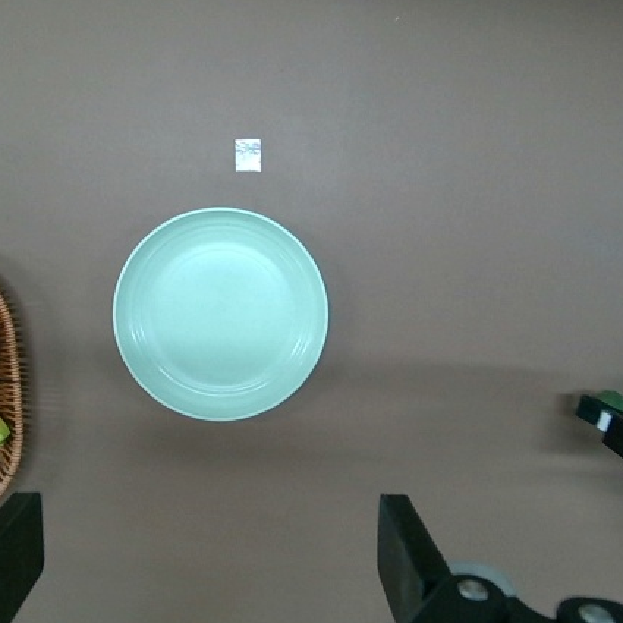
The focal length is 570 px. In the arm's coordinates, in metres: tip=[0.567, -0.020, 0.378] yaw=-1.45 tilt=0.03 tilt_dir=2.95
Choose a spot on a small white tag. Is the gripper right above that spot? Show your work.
Small white tag: pixel (248, 154)
Where the gripper would land: (240, 310)
Error right in the image ≈ 0.011 m
Error up in the image ≈ 0.148 m
Image right, in the arm's axes = (cos(yaw), sin(yaw)) = (cos(-1.45), sin(-1.45)) = (0.121, -0.993)
Image up, in the arm's axes = (-sin(yaw), cos(yaw)) = (0.993, 0.121)
Move = error right × image right + error up × image up = 0.011 × (0.121, -0.993) + 0.148 × (0.993, 0.121) = (0.148, 0.007) m
Target = tip + move = (0.567, -0.020) + (0.148, 0.007) = (0.715, -0.013) m
Distance to move = √(0.148² + 0.007²) = 0.148 m
Lined up (within 0.02 m)? 0.148 ≥ 0.02, so no
